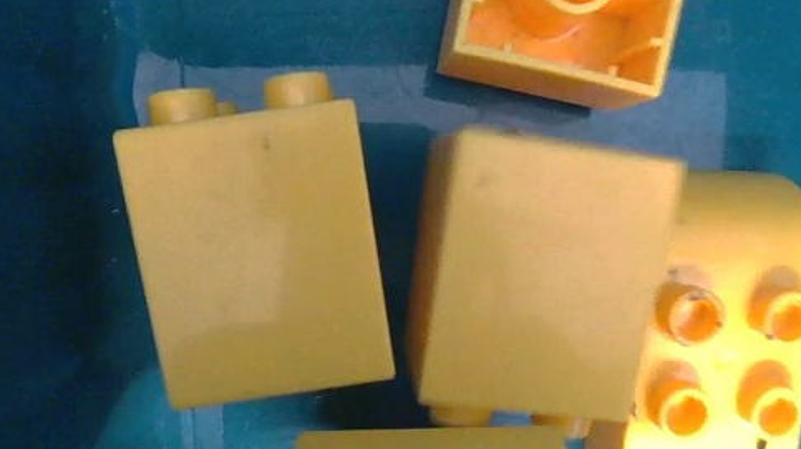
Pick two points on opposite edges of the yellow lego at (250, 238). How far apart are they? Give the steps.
True span ≈ 3.1 cm
Edge pixels: (137, 255), (370, 221)
Span in the image = √((370 − 137)² + (255 − 221)²) = 235 px
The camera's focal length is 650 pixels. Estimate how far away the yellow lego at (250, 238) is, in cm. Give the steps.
Distance from the camera = focal length × true span ÷ span in the image = 650 × 3.1 ÷ 235 = 8.6 cm
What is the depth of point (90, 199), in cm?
10.3
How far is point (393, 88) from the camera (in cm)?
11.5
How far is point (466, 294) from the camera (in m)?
0.089
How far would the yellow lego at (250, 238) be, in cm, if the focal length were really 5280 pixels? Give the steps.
Distance from the camera = focal length × true span ÷ span in the image = 5280 × 3.1 ÷ 235 = 69.7 cm
